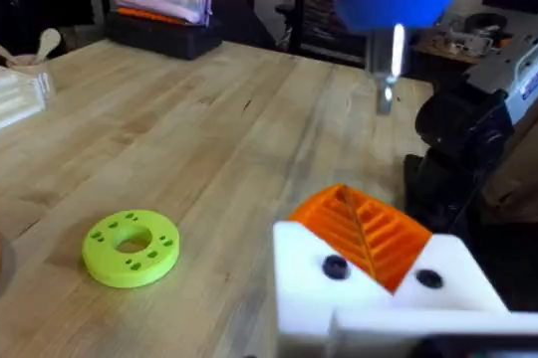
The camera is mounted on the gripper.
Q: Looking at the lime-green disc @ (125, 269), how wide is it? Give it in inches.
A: roughly 3.4 in
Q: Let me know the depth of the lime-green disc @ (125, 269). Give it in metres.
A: roughly 0.318 m
